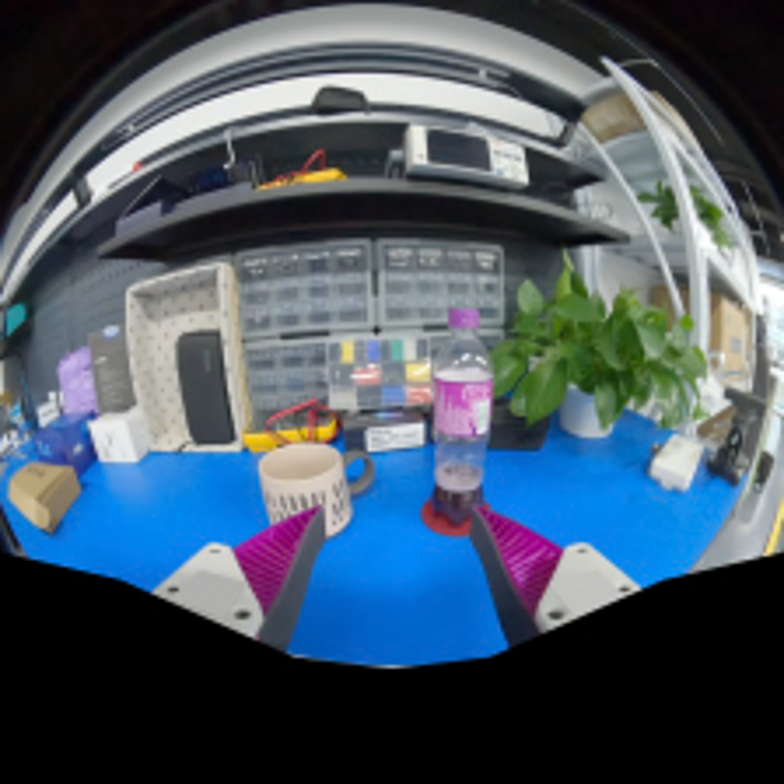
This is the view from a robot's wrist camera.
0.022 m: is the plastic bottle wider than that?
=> yes
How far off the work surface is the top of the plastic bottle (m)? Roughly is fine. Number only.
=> 0.23
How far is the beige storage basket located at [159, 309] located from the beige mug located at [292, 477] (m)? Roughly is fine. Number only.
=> 0.49
